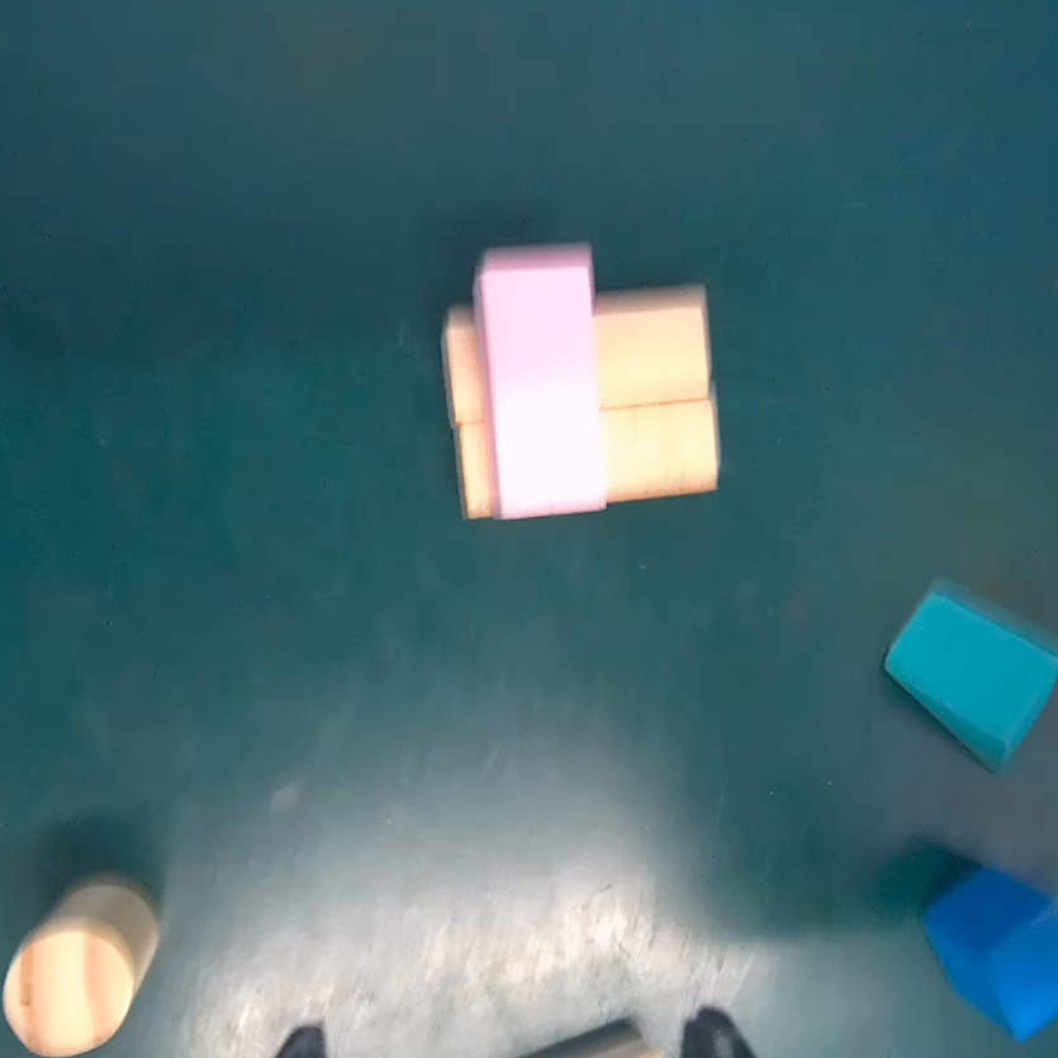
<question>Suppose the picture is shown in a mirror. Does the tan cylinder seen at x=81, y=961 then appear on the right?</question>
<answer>Yes</answer>
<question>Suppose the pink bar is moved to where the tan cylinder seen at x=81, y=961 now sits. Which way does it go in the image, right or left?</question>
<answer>Left</answer>
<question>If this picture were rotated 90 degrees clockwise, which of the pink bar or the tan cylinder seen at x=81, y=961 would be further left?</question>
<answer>The tan cylinder</answer>
